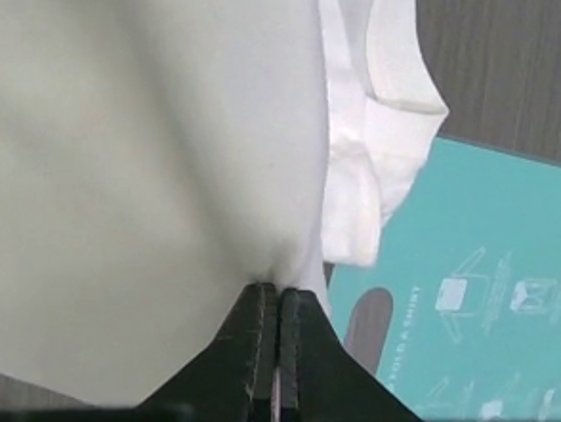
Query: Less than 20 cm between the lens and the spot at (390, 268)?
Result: No
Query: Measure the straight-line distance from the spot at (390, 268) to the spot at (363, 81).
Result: About 11.0 cm
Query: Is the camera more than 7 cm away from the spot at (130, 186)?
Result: Yes
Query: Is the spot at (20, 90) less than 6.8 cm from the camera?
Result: No
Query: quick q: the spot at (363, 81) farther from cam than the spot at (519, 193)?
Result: No
